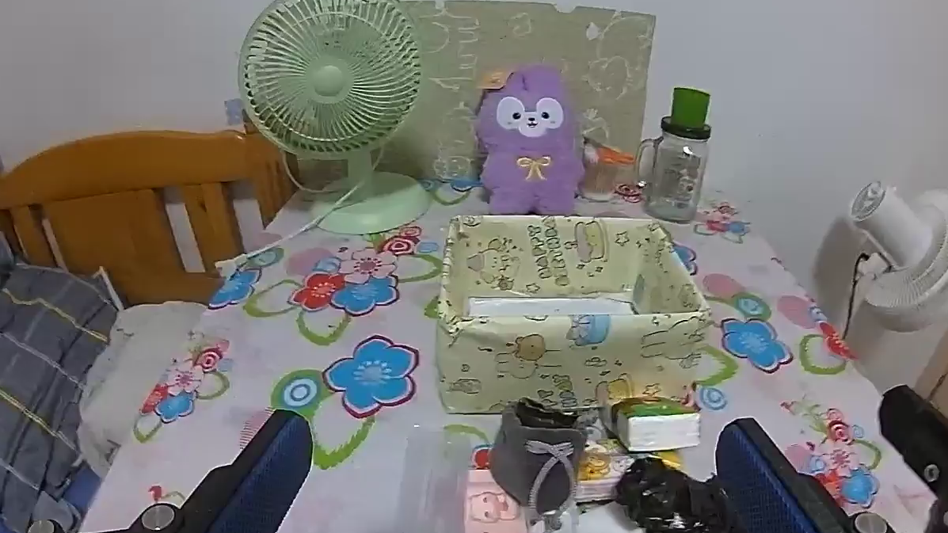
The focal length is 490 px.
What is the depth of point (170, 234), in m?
0.79
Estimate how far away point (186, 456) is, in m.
0.31
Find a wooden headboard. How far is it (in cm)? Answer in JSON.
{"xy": [135, 196], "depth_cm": 71.7}
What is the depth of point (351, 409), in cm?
37.4
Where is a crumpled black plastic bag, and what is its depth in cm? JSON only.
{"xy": [669, 506], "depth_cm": 25.2}
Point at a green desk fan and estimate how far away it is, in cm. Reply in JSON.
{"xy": [333, 101], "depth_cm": 48.1}
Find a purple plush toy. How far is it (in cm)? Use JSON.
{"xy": [528, 141], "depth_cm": 63.5}
